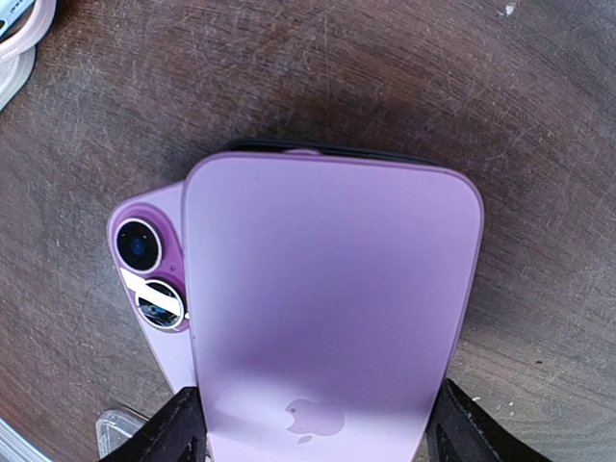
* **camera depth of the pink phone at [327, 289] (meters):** 0.07
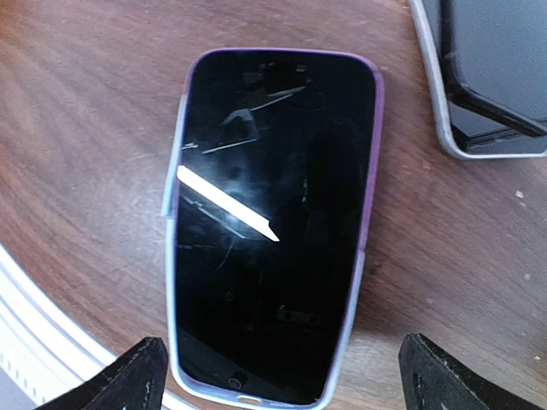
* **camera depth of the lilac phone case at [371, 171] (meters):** 0.09
